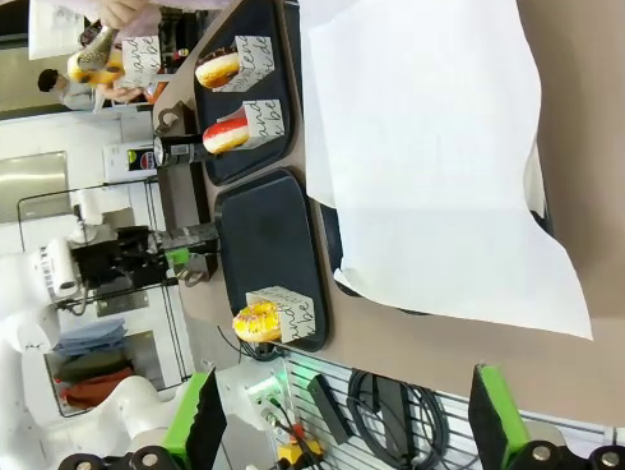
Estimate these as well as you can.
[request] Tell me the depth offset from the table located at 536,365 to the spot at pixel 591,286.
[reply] -51 millimetres
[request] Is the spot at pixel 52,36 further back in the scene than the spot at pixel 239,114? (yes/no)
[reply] Yes
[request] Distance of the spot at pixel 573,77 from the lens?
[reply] 283 millimetres
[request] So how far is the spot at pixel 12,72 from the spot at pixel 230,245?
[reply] 3910 millimetres
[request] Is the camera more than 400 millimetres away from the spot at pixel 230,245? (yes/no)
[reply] Yes
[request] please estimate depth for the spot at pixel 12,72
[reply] 3373 millimetres
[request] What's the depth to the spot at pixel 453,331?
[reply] 425 millimetres
